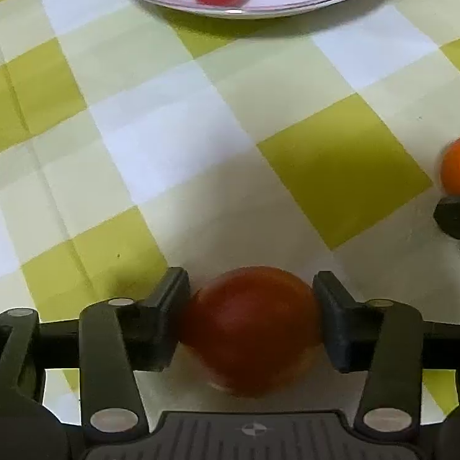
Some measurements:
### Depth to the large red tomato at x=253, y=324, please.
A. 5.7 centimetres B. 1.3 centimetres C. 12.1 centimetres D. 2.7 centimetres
C. 12.1 centimetres

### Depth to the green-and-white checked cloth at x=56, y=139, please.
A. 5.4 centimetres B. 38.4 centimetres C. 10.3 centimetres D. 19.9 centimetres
D. 19.9 centimetres

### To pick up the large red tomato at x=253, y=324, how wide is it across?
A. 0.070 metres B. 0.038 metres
B. 0.038 metres

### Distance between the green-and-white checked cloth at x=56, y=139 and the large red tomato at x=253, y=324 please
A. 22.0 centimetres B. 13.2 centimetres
B. 13.2 centimetres

